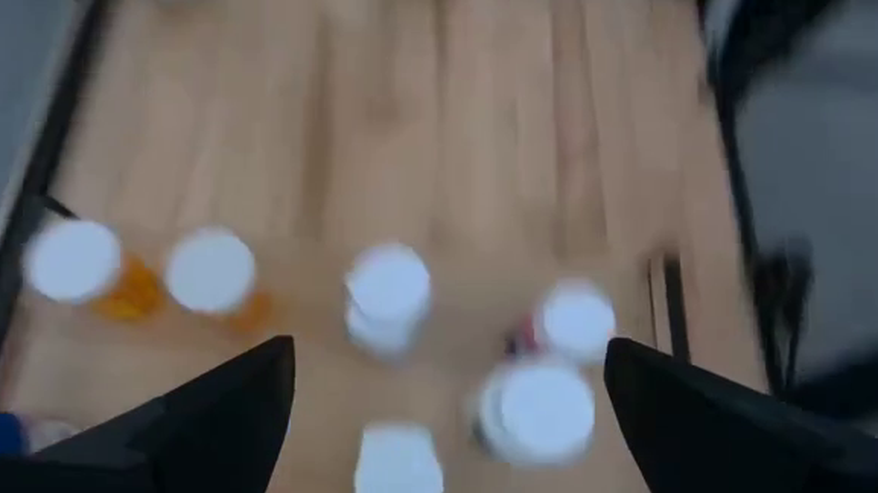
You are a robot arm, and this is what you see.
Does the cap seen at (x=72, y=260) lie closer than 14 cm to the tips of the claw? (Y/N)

N

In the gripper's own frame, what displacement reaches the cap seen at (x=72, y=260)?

19.2 cm left, then 2.4 cm down, then 14.8 cm forward

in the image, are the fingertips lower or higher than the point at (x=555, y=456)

higher

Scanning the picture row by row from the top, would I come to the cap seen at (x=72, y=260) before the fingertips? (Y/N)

Y

